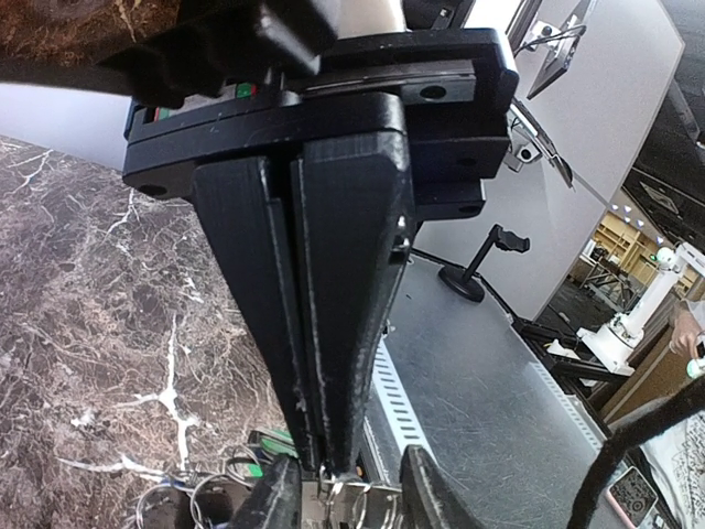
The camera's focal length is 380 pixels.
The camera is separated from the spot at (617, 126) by 39.6in.
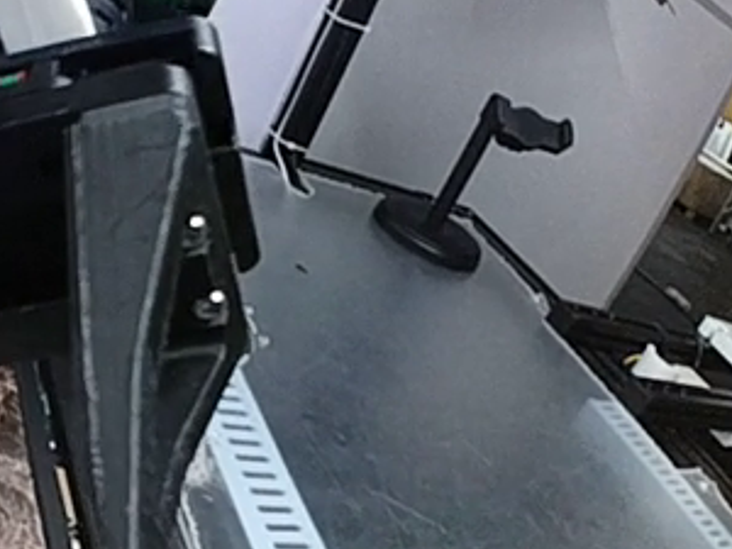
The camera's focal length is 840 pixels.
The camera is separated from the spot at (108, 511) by 4.5in.
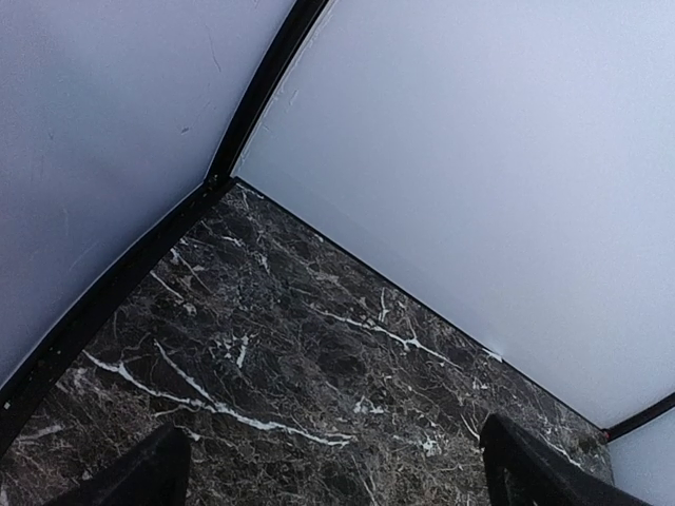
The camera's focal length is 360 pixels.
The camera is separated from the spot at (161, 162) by 14.3in.
